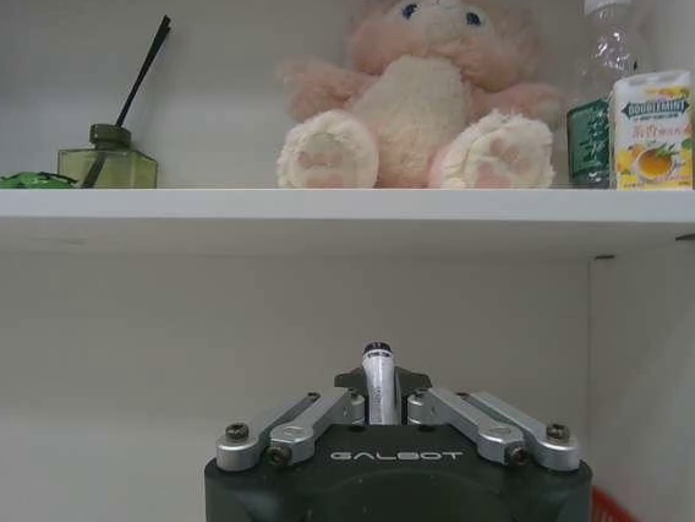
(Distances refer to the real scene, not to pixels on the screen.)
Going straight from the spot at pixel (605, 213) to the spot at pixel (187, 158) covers 440 mm.
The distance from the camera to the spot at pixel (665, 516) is 324 mm.
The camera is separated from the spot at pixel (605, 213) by 258 mm.
